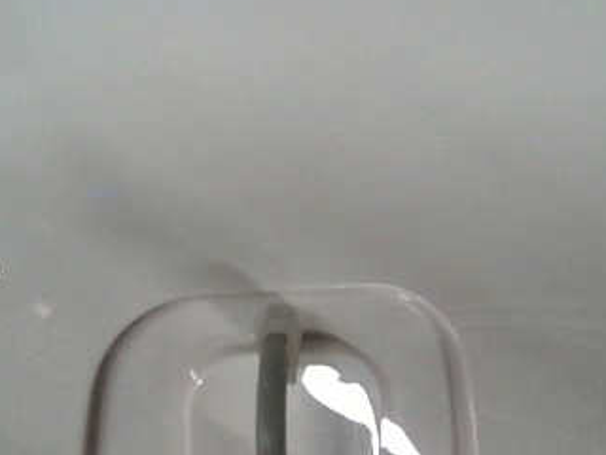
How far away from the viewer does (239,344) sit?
0.595 feet

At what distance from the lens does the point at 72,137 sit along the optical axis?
0.17 meters

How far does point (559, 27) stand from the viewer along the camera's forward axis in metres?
0.18

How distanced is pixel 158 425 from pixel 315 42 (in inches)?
3.90

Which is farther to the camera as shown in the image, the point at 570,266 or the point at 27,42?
the point at 570,266

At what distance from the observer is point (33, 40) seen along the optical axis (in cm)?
16.6

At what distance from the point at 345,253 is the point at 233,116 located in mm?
42

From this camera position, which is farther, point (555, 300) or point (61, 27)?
point (555, 300)

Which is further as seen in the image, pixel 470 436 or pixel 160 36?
pixel 470 436

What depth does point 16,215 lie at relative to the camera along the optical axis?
17.2 cm

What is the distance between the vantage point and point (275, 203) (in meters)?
0.18

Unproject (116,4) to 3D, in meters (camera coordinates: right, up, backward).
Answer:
(-0.040, 0.047, -0.165)

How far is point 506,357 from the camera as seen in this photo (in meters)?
0.19

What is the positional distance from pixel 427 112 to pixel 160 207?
6.7cm

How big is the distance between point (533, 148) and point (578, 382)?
6.3cm

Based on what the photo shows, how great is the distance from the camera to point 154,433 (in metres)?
0.18

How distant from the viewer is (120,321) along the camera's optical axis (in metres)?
0.18

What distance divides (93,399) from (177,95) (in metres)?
0.08

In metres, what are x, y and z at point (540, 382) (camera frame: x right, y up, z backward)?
(0.063, -0.041, -0.190)

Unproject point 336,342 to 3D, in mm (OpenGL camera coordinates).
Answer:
(8, -29, -185)

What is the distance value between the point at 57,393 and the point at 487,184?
0.385ft
